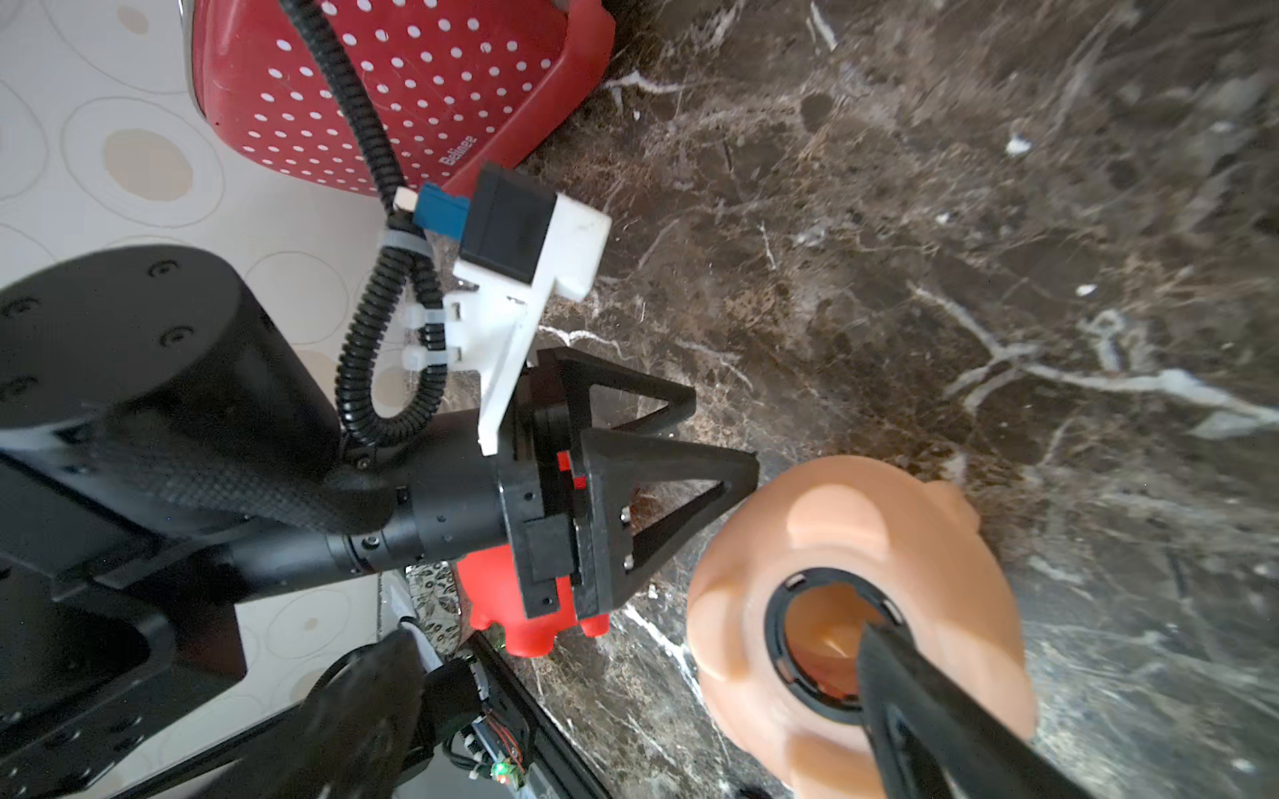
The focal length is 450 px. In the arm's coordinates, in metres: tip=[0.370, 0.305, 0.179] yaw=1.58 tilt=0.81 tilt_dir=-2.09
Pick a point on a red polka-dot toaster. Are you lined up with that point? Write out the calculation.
Red polka-dot toaster: at (477, 73)
Going straight down, the gripper lands at: (779, 552)
Gap right in the picture ≈ -0.209 m
Gap up in the picture ≈ 0.218 m
Picture right, in the arm's axes = (cos(yaw), sin(yaw)) = (cos(1.58), sin(1.58)) = (-0.009, 1.000)
Picture up, in the arm's axes = (-sin(yaw), cos(yaw)) = (-1.000, -0.009)
Move = gap right * picture right + gap up * picture up = -0.209 * (-0.009, 1.000) + 0.218 * (-1.000, -0.009) = (-0.216, -0.211) m
Target = tip + move = (0.370, 0.305) + (-0.216, -0.211) = (0.154, 0.094) m
Distance to move = sqrt((-0.216)^2 + (-0.211)^2) = 0.302 m
Lined up (within 0.02 m)? 0.302 >= 0.02, so no
